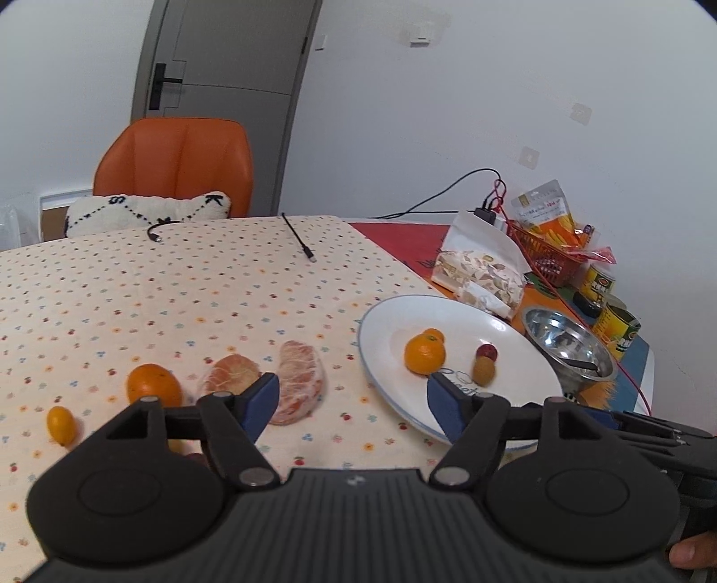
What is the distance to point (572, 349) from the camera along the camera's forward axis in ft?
1.22

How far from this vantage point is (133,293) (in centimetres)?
31.0

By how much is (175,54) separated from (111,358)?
1592 mm

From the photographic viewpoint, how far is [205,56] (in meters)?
1.16

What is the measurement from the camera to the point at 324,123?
4.690 feet

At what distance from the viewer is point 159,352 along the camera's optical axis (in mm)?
252

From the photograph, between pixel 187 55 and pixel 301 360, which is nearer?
pixel 301 360

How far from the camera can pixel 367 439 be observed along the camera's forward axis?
0.23 meters

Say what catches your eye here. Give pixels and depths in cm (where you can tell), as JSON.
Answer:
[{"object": "brownish round fruit", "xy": [484, 371], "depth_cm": 30.1}, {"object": "small kumquat", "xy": [433, 334]}, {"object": "white plate", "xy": [512, 335], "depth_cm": 34.3}, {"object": "orange chair", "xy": [179, 165], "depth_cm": 79.5}]

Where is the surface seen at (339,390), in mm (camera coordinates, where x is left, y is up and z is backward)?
(13, -76, -272)

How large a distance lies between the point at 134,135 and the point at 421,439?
99.6 cm

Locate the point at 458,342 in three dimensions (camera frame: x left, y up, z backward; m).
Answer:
(-0.113, -0.047, -0.352)

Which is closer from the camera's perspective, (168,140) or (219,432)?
(219,432)

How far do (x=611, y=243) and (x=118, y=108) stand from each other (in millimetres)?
1926

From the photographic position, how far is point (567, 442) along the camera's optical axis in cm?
6.3

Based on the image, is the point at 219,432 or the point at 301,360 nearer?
the point at 219,432

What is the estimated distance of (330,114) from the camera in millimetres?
1389

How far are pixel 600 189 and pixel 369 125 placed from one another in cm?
90.7
